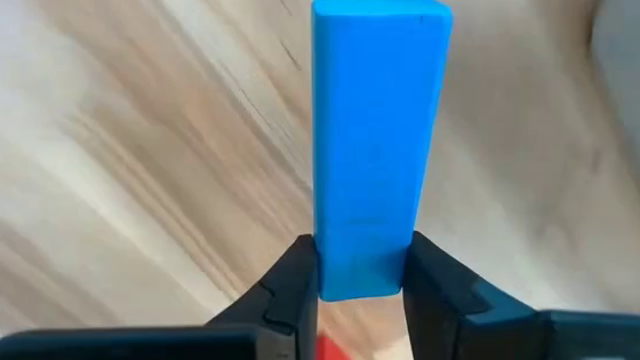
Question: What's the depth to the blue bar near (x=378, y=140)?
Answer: From the lens, the blue bar near (x=378, y=140) is about 78mm away.

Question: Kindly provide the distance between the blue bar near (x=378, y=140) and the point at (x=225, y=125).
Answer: The actual distance between the blue bar near (x=378, y=140) and the point at (x=225, y=125) is close to 81mm.

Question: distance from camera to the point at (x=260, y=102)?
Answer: The photo places the point at (x=260, y=102) at a depth of 139mm.

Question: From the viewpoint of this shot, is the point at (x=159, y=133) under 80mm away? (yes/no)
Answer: No

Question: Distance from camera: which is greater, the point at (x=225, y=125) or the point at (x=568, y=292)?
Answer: For the point at (x=225, y=125) versus the point at (x=568, y=292), the deeper object is the point at (x=568, y=292).

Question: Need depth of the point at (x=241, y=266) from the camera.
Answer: Seen from the camera, the point at (x=241, y=266) lies at a depth of 166mm.

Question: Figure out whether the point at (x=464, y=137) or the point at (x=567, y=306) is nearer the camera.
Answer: Checking the point at (x=567, y=306) against the point at (x=464, y=137), the one with less depth is the point at (x=464, y=137).

